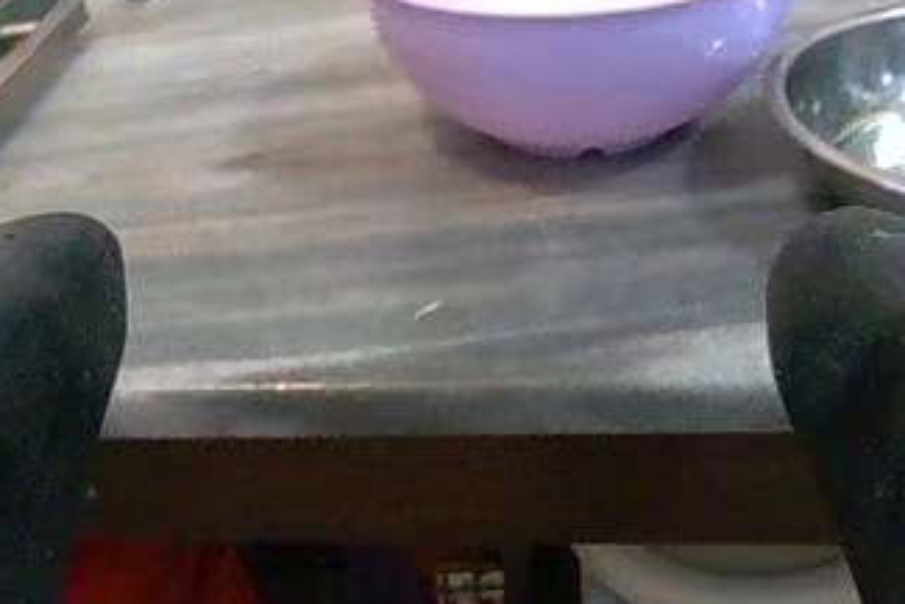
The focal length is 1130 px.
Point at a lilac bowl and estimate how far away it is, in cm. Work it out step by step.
Pixel: (566, 45)
Opposite edges: (374, 15), (783, 15)
Span in pixels = 783 − 374 = 409 px
Actual span ≈ 11.7 cm
Depth = focal length × actual span / span in pixels = 1130 × 11.7 / 409 = 32.3 cm
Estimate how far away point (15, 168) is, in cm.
40.3
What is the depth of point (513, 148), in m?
0.37
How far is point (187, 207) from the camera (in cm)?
36.5
